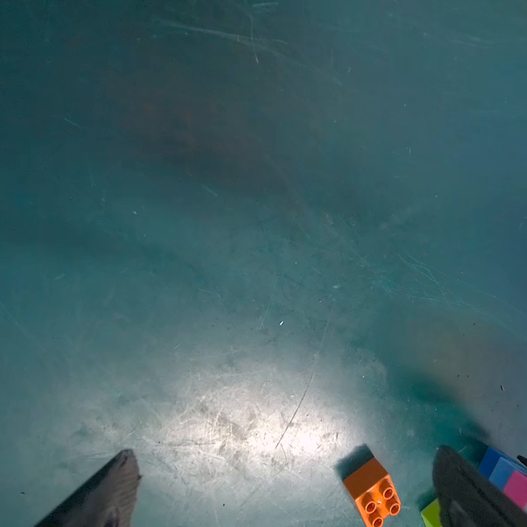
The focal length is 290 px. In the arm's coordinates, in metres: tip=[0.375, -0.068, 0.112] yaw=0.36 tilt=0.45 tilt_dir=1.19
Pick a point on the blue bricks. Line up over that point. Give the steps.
Blue bricks: at (500, 470)
Spot straight below the gripper: (237, 339)
Offset right in the picture ≈ 0.224 m
Offset up in the picture ≈ -0.130 m
Picture right, in the arm's axes = (cos(yaw), sin(yaw)) = (cos(0.36), sin(0.36)) = (0.936, 0.352)
Picture up, in the arm's axes = (-sin(yaw), cos(yaw)) = (-0.352, 0.936)
Move = offset right · picture right + offset up · picture up = 0.224 · (0.936, 0.352) + (-0.130) · (-0.352, 0.936) = (0.255, -0.043) m
Goal = tip + move = (0.375, -0.068) + (0.255, -0.043) = (0.630, -0.111) m
Distance to move = √(0.255² + (-0.043)²) = 0.259 m
Lined up before moving (within 0.02 m)? 0.259 ≥ 0.02, so no
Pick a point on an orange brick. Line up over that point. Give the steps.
Orange brick: at (373, 490)
Spot straight below the gripper: (237, 339)
Offset right in the picture ≈ 0.094 m
Offset up in the picture ≈ -0.113 m
Picture right, in the arm's axes = (cos(yaw), sin(yaw)) = (cos(0.36), sin(0.36)) = (0.936, 0.352)
Picture up, in the arm's axes = (-sin(yaw), cos(yaw)) = (-0.352, 0.936)
Move = offset right · picture right + offset up · picture up = 0.094 · (0.936, 0.352) + (-0.113) · (-0.352, 0.936) = (0.128, -0.073) m
Goal = tip + move = (0.375, -0.068) + (0.128, -0.073) = (0.503, -0.141) m
Distance to move = √(0.128² + (-0.073)²) = 0.147 m
Lined up before moving (within 0.02 m)? 0.147 ≥ 0.02, so no
